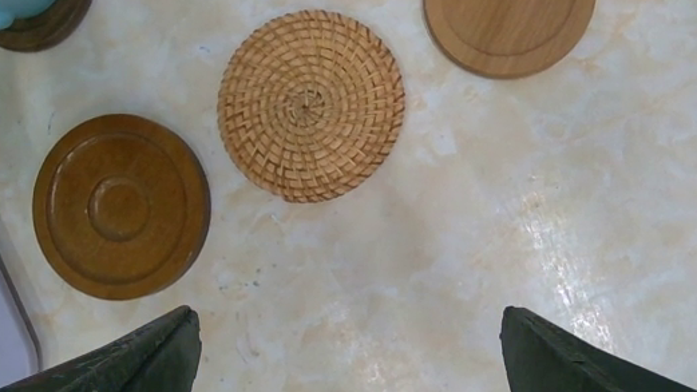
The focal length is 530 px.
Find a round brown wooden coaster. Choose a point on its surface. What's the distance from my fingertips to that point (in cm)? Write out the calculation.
Where the fingertips would meet: at (351, 317), depth ≈ 14.9 cm
Round brown wooden coaster: at (119, 198), depth ≈ 30.9 cm
Forward = object depth − fingertip depth = 30.9 − 14.9 = 16.0 cm
Right of the fingertips ≈ -14.2 cm
Down from the fingertips ≈ -4.9 cm
Distance = √(forward² + right² + down²) = √(16.0² + (-14.2)² + (-4.9)²) = 21.9 cm
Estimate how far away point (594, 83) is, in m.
0.277
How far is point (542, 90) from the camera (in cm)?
28.1
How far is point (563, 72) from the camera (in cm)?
27.9
